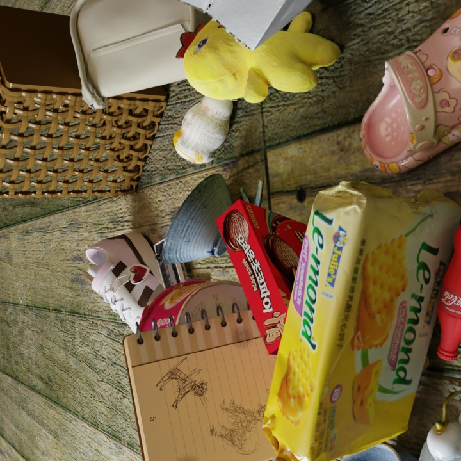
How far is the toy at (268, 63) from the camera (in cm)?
67.0
